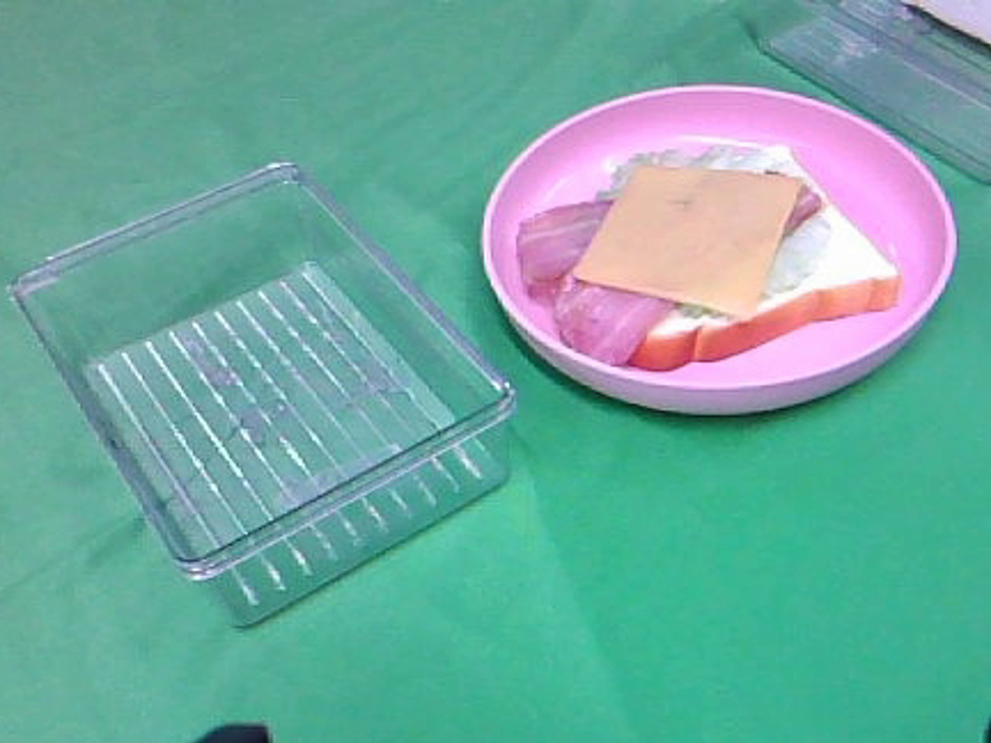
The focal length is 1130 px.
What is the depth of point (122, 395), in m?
0.498
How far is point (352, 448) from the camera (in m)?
0.475
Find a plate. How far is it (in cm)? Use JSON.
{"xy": [882, 184], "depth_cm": 54.2}
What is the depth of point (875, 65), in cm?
59.1
